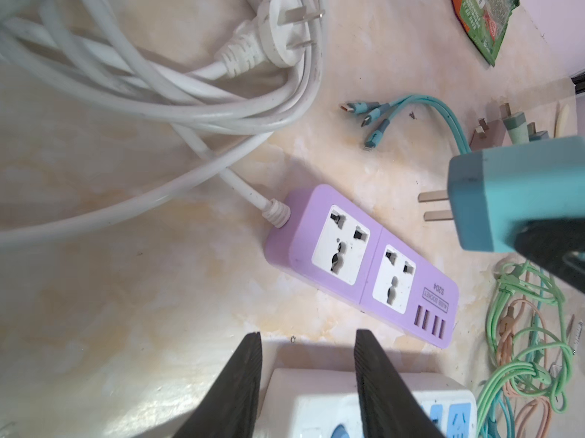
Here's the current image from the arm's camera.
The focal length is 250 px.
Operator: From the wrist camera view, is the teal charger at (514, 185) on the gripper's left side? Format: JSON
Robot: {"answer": false}
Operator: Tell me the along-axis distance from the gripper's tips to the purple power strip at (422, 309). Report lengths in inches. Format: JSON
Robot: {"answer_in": 2.5}
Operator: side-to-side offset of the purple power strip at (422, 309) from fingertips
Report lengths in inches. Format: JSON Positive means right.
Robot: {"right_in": 3.3}
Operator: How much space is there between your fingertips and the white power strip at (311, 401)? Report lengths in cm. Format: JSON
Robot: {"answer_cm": 5.5}
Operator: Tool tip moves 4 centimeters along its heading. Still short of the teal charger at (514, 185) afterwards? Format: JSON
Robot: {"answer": false}
